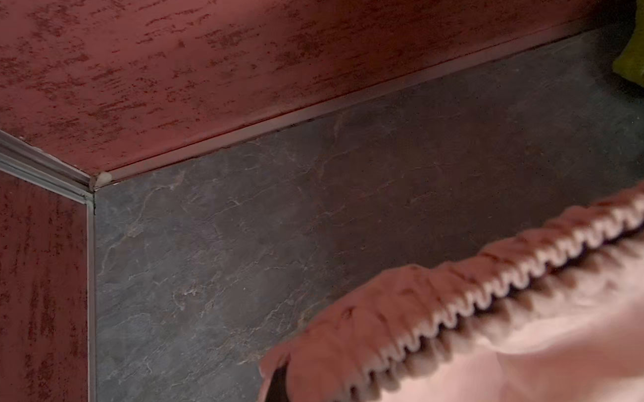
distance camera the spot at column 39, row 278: In camera coordinates, the spot at column 39, row 278 has a depth of 18.3 in.
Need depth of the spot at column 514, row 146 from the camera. As far as I can tell, the spot at column 514, row 146 is 19.4 in from the camera.
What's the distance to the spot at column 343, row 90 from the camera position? The depth of the spot at column 343, row 90 is 21.8 in.
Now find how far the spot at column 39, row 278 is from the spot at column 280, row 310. The straight-line distance between the spot at column 280, row 310 and the spot at column 39, row 278 is 14.2 in.
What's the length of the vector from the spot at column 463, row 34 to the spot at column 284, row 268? Going straight from the spot at column 463, row 34 to the spot at column 284, row 268 covers 16.5 in.
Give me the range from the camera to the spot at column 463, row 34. Looking through the camera, the spot at column 463, row 34 is about 20.2 in away.
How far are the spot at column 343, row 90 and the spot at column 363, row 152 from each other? Taking depth into account, the spot at column 343, row 90 and the spot at column 363, row 152 are 4.4 in apart.
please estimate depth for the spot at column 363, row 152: The estimated depth of the spot at column 363, row 152 from the camera is 20.3 in.
